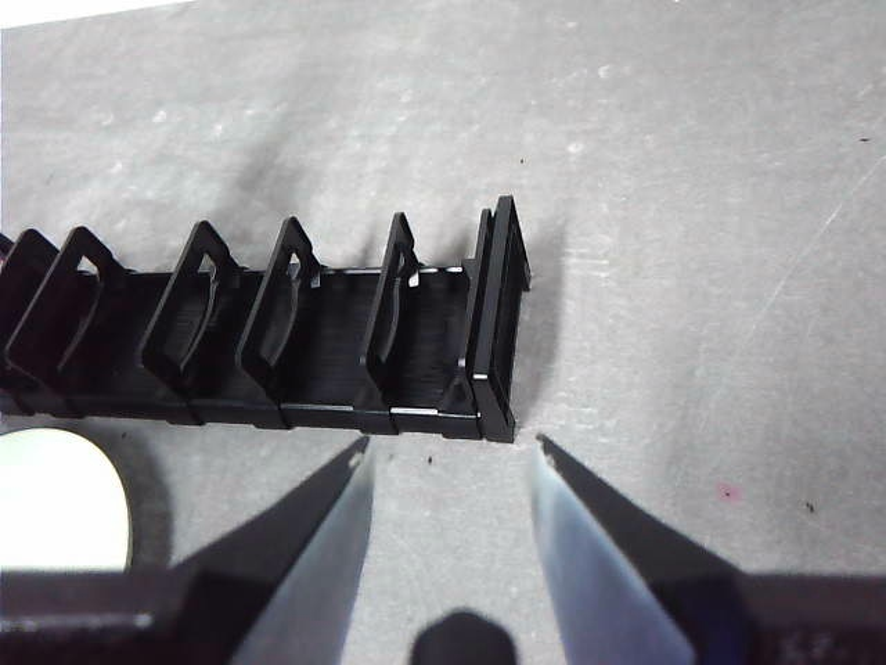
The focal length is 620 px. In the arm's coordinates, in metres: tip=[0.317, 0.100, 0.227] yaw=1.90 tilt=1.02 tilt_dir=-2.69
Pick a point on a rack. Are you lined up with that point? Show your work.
Rack: at (395, 347)
Going straight down, the gripper lands at: (540, 642)
Offset right in the picture: about -0.074 m
Offset up in the picture: about 0.164 m
Picture right, in the arm's axes = (cos(yaw), sin(yaw)) = (cos(1.90), sin(1.90)) = (-0.323, 0.946)
Picture up, in the arm's axes = (-sin(yaw), cos(yaw)) = (-0.946, -0.323)
Move = offset right * picture right + offset up * picture up = -0.074 * (-0.323, 0.946) + 0.164 * (-0.946, -0.323) = (-0.131, -0.123) m
Target = tip + move = (0.317, 0.100) + (-0.131, -0.123) = (0.186, -0.023) m
Distance to move = sqrt((-0.131)^2 + (-0.123)^2) = 0.180 m
Lined up (within 0.02 m)? 0.180 >= 0.02, so no
